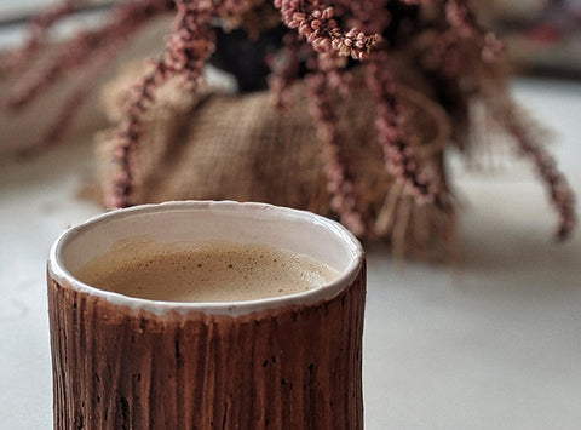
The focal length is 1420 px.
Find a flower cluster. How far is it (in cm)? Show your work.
Location: (334, 155)
Endpoints: (314, 72), (354, 233)
Size in the image = √((354 − 314)² + (233 − 72)²) = 166 px
Physical size ≈ 6.5 cm
Distance = focal length × physical size ÷ size in the image = 1420 × 6.5 ÷ 166 = 55.6 cm
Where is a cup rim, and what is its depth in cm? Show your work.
Location: (210, 307)
Endpoints: (50, 261), (362, 261)
Size in the image = 362 − 50 = 312 px
Physical size ≈ 8.3 cm
Distance = focal length × physical size ÷ size in the image = 1420 × 8.3 ÷ 312 = 37.8 cm
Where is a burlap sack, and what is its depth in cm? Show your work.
Location: (281, 156)
Endpoints: (102, 132), (443, 185)
Size in the image = √((443 − 102)² + (185 − 132)²) = 345 px
Physical size ≈ 15.4 cm
Distance = focal length × physical size ÷ size in the image = 1420 × 15.4 ÷ 345 = 63.4 cm
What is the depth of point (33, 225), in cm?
66.6
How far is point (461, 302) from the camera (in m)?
0.590
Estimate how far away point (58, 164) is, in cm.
76.9
